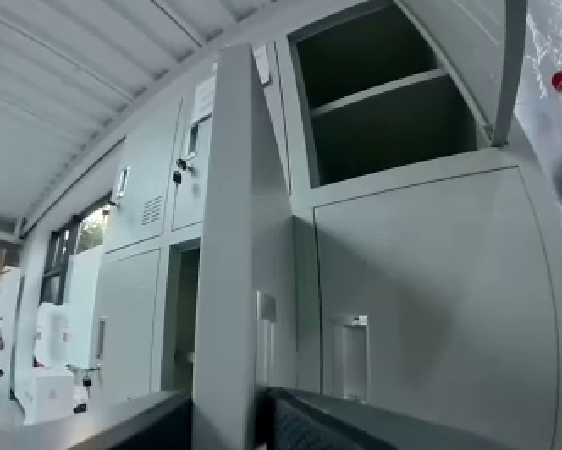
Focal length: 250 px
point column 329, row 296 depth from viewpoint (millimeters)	307
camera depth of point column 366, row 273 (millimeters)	300
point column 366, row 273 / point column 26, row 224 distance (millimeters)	4993
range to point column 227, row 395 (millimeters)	81
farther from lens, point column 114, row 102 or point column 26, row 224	point column 26, row 224
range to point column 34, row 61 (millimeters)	1199
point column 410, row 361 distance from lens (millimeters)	242
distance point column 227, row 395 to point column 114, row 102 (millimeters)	2391
